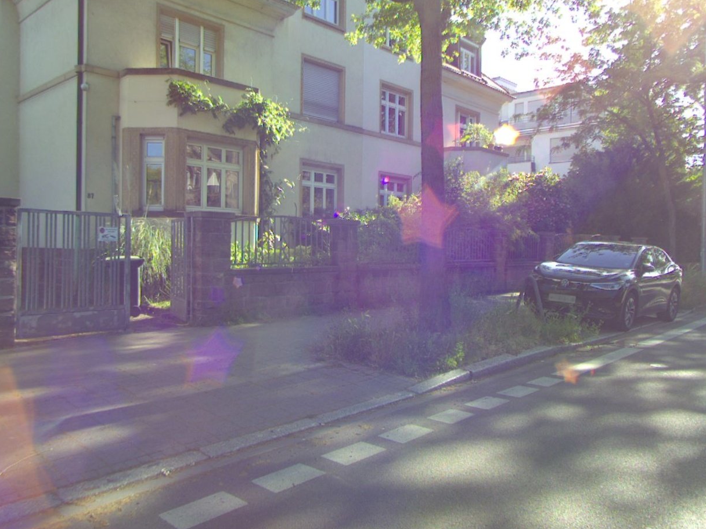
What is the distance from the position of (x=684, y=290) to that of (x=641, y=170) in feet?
56.0

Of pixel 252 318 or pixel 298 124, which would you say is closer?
pixel 252 318

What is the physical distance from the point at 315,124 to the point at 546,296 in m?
10.3

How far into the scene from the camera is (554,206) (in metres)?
24.6

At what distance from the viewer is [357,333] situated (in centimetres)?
757

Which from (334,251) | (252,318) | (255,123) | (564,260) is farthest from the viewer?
(255,123)

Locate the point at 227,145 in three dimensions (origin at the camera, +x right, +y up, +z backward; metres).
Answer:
(-3.16, 2.88, -14.17)

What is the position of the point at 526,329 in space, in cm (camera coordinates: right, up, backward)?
(276, -100, -978)

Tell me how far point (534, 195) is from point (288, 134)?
12.4m

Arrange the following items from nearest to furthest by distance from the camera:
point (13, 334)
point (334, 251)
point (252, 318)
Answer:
point (13, 334) → point (252, 318) → point (334, 251)

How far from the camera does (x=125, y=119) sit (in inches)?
501

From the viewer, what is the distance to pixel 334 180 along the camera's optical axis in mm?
19355

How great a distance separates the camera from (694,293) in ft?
52.5

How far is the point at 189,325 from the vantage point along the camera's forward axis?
879 centimetres

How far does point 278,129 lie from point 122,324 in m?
8.30

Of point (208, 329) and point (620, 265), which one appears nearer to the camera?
point (208, 329)

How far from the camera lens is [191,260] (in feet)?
30.0

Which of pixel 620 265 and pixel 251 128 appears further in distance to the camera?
pixel 251 128

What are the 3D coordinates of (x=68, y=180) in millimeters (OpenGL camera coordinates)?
(-6754, 1912, -12915)

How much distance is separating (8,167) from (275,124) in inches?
297

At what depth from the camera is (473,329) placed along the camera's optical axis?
8419 mm

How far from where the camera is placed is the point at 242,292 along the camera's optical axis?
379 inches

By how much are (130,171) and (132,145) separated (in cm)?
74
